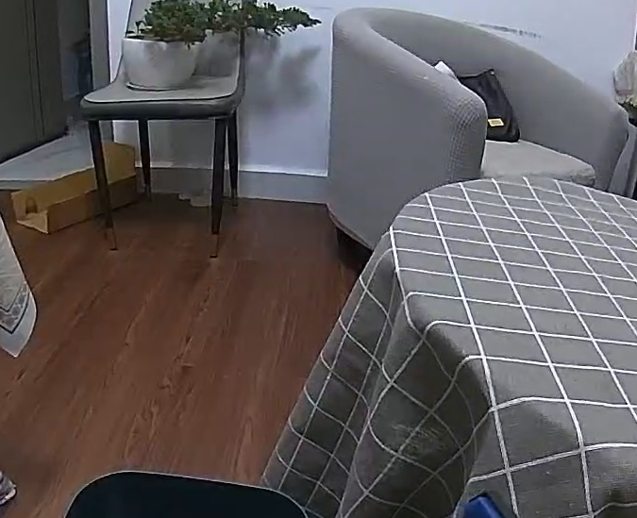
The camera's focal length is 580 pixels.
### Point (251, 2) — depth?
156 cm

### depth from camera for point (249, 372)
113 cm

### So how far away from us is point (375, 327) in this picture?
44 cm

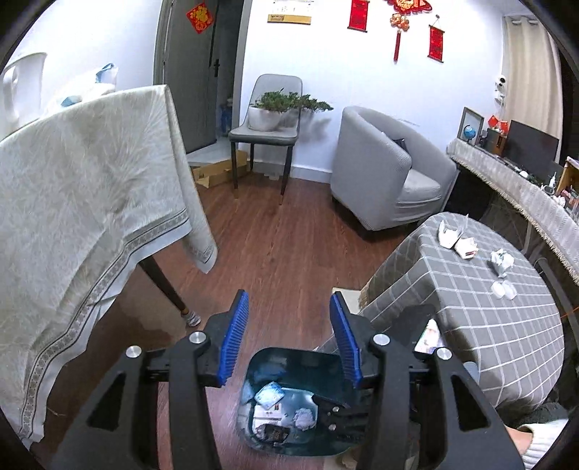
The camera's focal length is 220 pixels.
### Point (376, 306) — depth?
36 cm

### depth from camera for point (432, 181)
118 cm

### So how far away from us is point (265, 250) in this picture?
107 cm

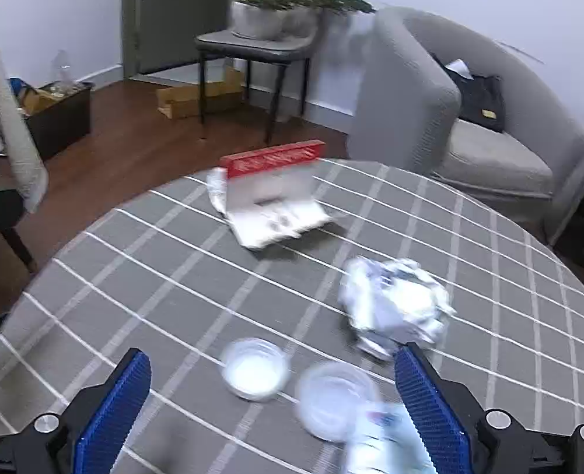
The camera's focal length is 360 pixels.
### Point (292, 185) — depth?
27 cm

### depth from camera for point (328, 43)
148 cm

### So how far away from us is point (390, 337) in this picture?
18 cm

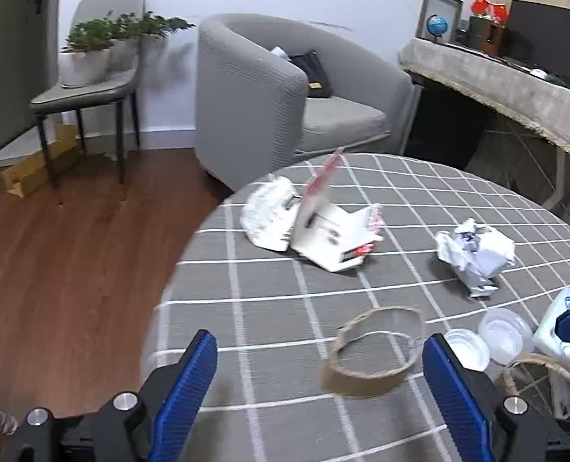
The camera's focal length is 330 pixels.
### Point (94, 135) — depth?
144 cm

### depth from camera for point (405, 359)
16 cm

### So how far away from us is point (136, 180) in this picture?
131 cm

